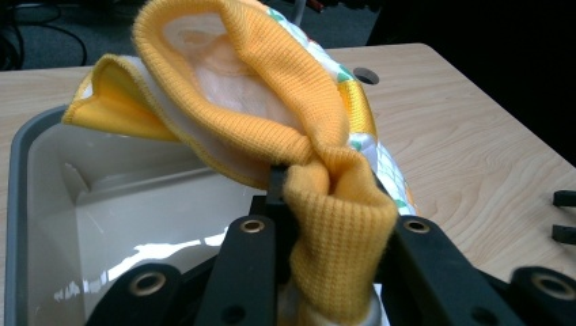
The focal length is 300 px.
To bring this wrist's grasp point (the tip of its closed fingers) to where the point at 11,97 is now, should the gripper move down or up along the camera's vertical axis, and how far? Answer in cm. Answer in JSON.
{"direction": "up", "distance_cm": 7.8}

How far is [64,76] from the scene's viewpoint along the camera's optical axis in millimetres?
348

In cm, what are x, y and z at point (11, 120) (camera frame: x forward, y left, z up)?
(29.5, 27.9, 4.4)

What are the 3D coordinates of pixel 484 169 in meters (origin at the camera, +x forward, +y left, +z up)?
(0.436, -0.291, -0.009)

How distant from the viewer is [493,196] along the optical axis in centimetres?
40.3

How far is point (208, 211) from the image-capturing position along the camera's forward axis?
11.24 inches

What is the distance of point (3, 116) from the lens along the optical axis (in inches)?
11.65

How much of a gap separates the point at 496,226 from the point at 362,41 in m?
1.946

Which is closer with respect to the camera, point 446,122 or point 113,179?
point 113,179

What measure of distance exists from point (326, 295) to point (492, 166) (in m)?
0.483

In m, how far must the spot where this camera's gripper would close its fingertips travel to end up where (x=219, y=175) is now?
0.215

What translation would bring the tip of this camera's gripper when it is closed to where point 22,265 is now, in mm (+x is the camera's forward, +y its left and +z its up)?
(39, 148, -46)

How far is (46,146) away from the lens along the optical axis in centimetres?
21.3

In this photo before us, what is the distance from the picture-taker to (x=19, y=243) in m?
0.156

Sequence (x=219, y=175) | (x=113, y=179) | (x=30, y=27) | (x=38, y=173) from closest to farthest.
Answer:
(x=38, y=173) → (x=113, y=179) → (x=219, y=175) → (x=30, y=27)

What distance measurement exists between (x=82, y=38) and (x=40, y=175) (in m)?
1.536

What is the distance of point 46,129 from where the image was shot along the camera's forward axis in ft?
0.689

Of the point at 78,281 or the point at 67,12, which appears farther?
the point at 67,12

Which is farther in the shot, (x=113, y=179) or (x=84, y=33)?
(x=84, y=33)

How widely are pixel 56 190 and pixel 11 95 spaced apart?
17.7 cm

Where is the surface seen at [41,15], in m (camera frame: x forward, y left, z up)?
(1.410, 1.187, 0.711)

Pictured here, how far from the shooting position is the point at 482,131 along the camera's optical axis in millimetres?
499

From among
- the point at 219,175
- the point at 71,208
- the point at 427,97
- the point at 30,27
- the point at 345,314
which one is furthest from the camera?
the point at 30,27

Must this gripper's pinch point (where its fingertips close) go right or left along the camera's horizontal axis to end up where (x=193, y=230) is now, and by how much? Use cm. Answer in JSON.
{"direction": "left", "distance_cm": 9.7}

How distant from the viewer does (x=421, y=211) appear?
0.355 m

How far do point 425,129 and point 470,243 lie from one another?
0.620ft
